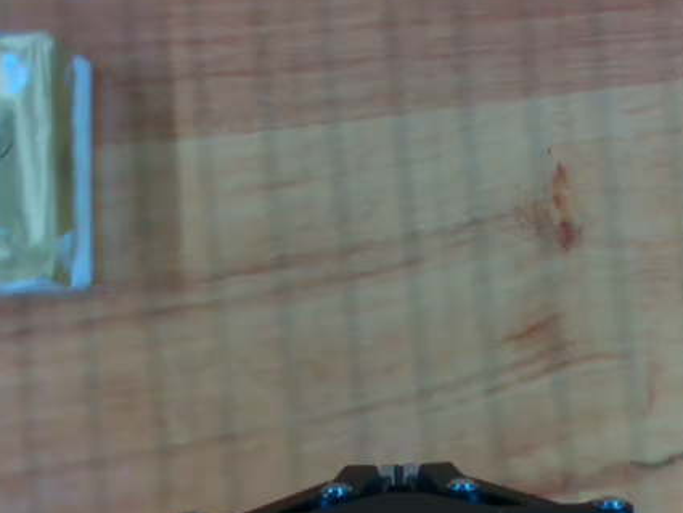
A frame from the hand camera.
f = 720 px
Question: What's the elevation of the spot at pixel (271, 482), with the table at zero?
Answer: 0.0 cm

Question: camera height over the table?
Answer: 42.5 cm

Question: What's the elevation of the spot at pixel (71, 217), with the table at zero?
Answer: 3.7 cm

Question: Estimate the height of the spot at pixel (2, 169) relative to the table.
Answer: 5.3 cm

